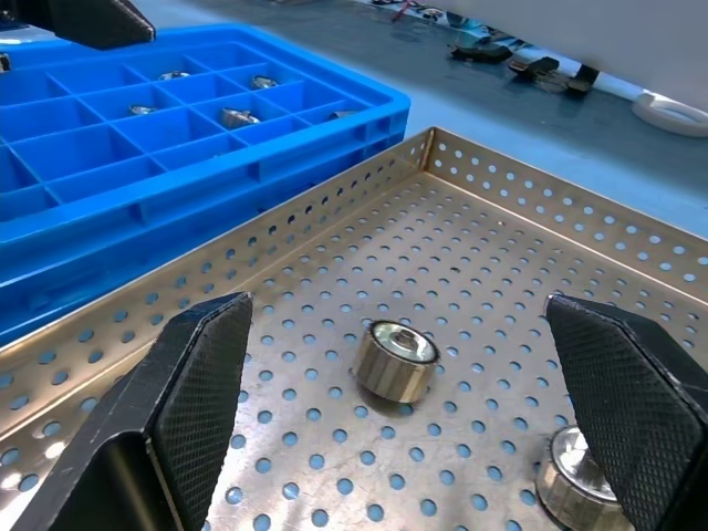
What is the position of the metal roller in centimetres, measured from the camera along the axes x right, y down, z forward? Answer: 2.2, 4.1, 18.9
